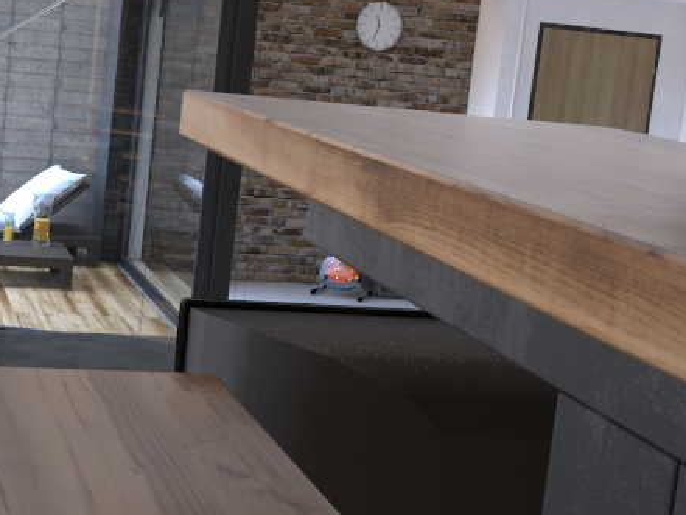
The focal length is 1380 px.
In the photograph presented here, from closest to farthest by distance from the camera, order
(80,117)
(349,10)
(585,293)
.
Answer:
(585,293)
(80,117)
(349,10)

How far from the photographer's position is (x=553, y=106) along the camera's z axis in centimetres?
1032

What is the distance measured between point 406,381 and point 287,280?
9462 mm

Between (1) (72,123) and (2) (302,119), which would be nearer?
(2) (302,119)

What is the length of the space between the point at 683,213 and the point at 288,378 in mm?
510

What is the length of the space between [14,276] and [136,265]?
0.63m

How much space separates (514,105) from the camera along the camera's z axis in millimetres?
10223

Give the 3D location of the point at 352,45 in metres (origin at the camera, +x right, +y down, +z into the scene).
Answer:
(0.07, -1.57, 10.22)

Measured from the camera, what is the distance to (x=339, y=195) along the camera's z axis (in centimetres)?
59

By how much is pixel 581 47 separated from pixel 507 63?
0.59 metres

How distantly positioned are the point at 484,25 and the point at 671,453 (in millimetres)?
10113

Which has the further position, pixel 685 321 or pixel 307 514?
pixel 307 514

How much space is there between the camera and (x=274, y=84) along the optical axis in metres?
10.1

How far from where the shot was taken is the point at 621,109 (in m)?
10.5

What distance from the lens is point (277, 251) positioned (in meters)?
10.3

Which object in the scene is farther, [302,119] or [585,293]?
[302,119]

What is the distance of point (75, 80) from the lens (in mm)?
6805

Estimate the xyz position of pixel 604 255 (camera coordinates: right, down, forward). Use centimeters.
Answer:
(7, 0, 38)

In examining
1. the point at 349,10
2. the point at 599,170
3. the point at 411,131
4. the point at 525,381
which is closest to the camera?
the point at 599,170

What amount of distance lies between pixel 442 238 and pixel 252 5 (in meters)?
6.41

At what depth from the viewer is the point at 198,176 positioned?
6915 mm

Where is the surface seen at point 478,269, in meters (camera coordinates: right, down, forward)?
(0.04, 0.00, 0.46)

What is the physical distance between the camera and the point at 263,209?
10.2 m
